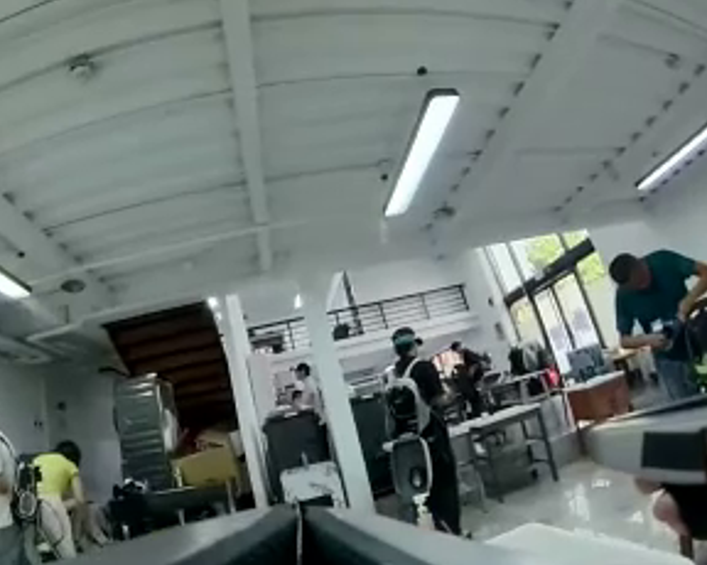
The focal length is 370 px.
Distance from the spot at (165, 391) to the spot at (101, 104)? (Unit: centimetres)
290
Measure the spot at (190, 401) to the spot at (614, 404), straight line. (Unit: centimetres)
517
Camera-to-spot at (614, 404) range? (Unit: centimetres)
363
Can you tell me whether the spot at (190, 401) or the spot at (224, 487) is closer to the camera?
spot at (224, 487)
